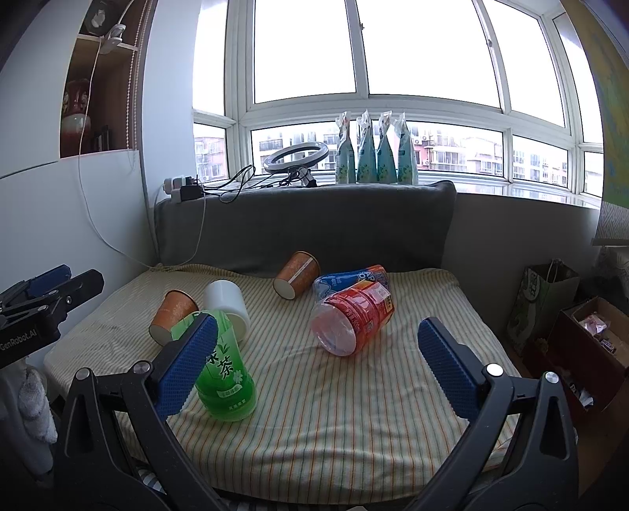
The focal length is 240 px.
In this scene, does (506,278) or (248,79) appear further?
(248,79)

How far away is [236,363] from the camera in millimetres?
199

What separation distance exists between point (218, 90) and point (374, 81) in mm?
863

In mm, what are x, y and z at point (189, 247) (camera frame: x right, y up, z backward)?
(-360, 5, -625)

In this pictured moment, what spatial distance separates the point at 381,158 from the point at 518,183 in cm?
109.7

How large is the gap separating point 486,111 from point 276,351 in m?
1.510

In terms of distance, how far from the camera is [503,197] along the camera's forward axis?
0.458m

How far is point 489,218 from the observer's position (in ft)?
1.573

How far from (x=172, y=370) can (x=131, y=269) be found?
72.7 centimetres

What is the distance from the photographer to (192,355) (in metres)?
0.082

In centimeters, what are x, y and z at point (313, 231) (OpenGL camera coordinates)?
(-0.5, 3.9, -56.1)

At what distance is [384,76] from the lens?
104.3 centimetres

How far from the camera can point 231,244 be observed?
59.8 centimetres

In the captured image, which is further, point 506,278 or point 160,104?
point 160,104

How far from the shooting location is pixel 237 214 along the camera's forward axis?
573mm

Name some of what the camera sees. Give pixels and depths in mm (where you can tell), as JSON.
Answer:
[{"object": "red-labelled bottle", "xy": [352, 318], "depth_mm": 270}, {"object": "grey backrest", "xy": [307, 224], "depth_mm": 558}, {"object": "blue-labelled bottle", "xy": [350, 279]}]

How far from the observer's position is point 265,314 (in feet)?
1.360

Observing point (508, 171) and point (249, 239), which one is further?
point (508, 171)
